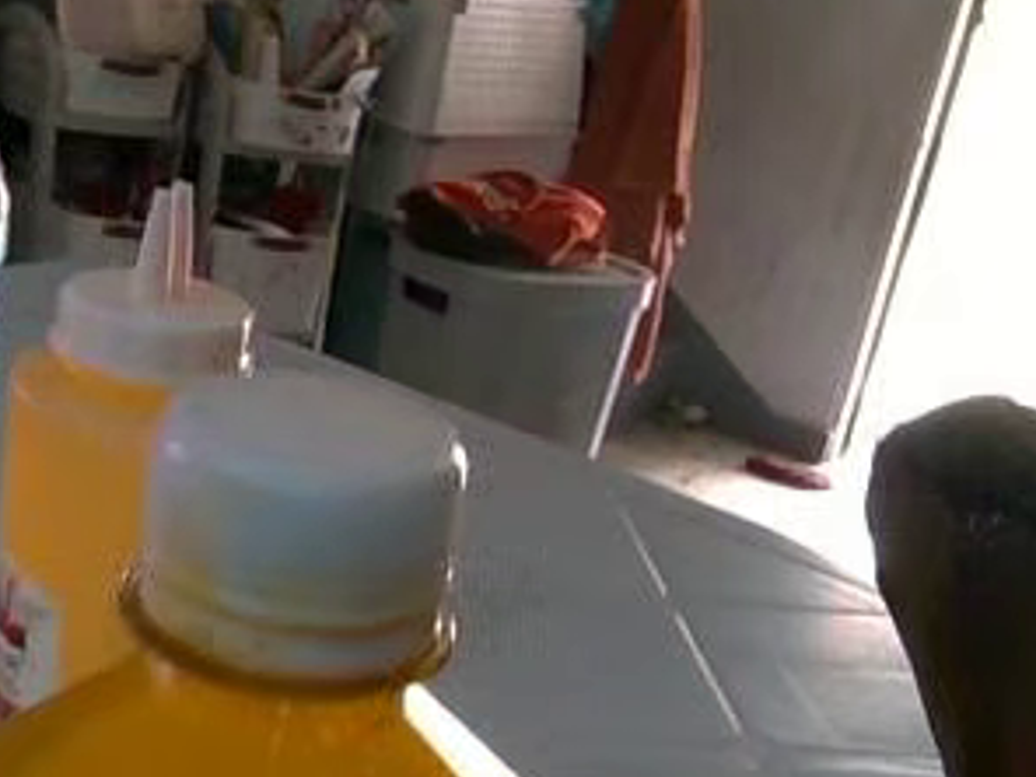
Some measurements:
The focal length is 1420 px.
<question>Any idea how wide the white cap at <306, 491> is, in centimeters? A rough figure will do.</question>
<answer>3 cm</answer>
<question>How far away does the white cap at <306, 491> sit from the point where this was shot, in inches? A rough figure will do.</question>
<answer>5 in</answer>
